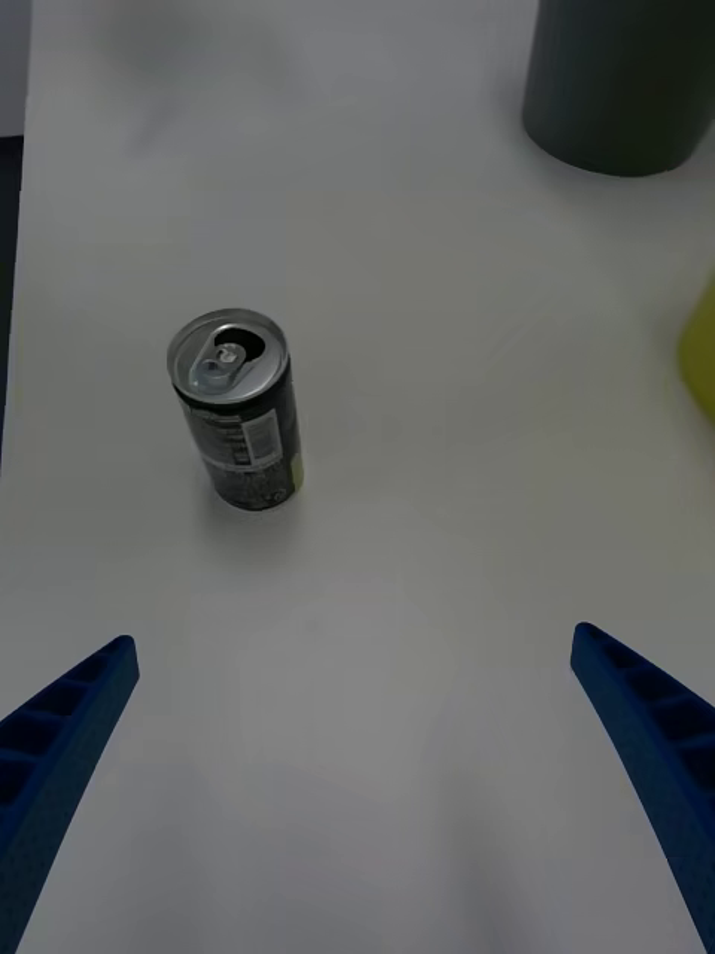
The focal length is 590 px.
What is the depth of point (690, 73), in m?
0.41
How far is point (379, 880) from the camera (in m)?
0.24
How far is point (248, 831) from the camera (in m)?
0.24
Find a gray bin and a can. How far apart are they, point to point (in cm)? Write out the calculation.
Gray bin: pixel (618, 84), depth ~ 42.3 cm
Can: pixel (239, 413), depth ~ 24.2 cm
Difference across the image ~ 35.7 cm
Depth difference = 42.3 - 24.2 = 18.1 cm
Distance = sqrt(difference across the image**2 + depth difference**2) = sqrt(35.7**2 + 18.1**2) = 40.0 cm
